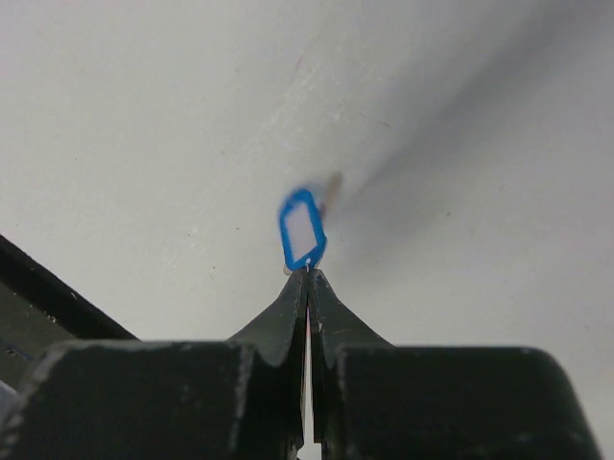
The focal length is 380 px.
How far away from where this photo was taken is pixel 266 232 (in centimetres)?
20.6

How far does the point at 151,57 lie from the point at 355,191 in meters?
0.12

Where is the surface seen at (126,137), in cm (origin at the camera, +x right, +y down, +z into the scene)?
(-9.9, -5.1, 19.9)

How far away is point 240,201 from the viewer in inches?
7.91

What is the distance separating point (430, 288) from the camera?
19.9cm

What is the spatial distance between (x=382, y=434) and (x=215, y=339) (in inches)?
9.72

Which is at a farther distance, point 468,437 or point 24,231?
point 24,231

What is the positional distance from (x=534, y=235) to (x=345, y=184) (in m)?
0.09

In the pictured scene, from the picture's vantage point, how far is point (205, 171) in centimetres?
19.7

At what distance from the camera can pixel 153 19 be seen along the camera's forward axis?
0.17 metres

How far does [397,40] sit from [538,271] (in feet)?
0.41

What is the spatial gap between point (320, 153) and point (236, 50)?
0.194 feet

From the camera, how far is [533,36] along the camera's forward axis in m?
0.14

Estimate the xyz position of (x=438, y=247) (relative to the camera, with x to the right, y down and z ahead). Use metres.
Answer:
(0.064, 0.008, 0.187)

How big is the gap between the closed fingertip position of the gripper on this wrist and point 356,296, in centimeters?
7.1

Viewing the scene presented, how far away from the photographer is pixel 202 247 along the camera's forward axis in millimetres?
221

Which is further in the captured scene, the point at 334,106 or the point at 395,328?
the point at 395,328

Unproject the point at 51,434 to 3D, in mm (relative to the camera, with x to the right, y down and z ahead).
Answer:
(-21, 16, 30)

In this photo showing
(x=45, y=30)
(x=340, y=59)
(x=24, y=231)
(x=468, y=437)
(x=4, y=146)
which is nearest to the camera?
(x=468, y=437)

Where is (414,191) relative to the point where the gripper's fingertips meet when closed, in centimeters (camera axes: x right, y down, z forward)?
(5.0, -3.6, 2.7)

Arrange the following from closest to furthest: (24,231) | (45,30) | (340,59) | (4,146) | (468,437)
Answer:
(468,437)
(340,59)
(45,30)
(4,146)
(24,231)

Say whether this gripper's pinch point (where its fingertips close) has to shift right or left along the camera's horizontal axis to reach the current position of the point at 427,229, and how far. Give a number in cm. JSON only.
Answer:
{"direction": "right", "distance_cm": 5.8}

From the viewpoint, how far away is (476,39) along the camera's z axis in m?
0.14

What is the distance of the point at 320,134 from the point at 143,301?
17.1 centimetres

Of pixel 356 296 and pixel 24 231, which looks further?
pixel 24 231

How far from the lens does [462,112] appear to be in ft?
0.51

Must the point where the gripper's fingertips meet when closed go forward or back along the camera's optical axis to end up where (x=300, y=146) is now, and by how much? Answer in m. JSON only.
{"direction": "forward", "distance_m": 0.030}
